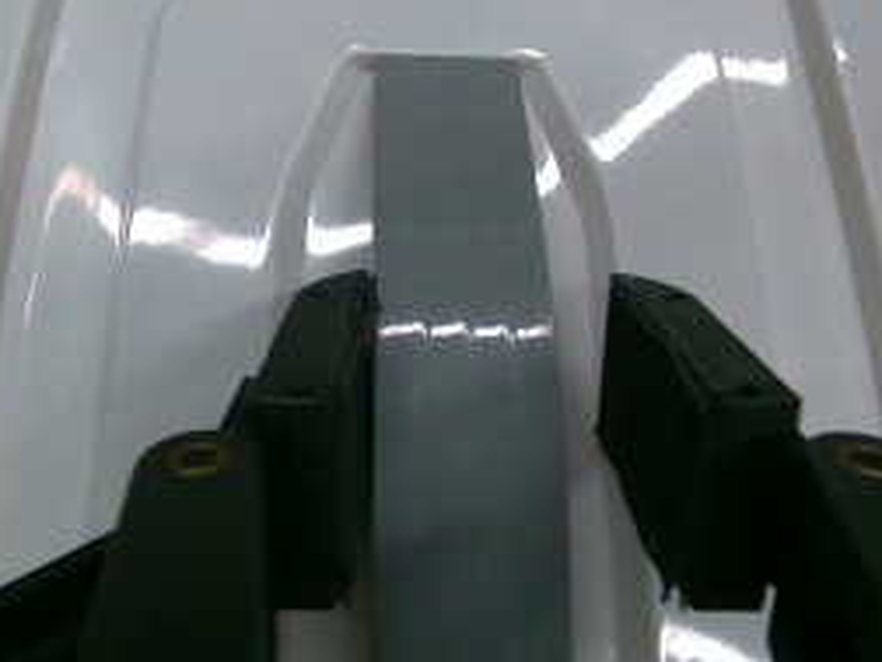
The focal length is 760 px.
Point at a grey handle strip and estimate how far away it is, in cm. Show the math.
Location: (470, 562)
Edge pixels: (376, 388), (558, 388)
Size in pixels = 558 - 376 = 182 px
Real size: about 2.2 cm
Depth = focal length * real size / size in pixels = 760 * 2.2 / 182 = 9.2 cm
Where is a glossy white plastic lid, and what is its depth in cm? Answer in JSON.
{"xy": [131, 190], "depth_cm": 13.2}
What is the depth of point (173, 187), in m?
0.133
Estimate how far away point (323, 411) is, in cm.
7.4
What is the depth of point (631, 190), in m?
0.138
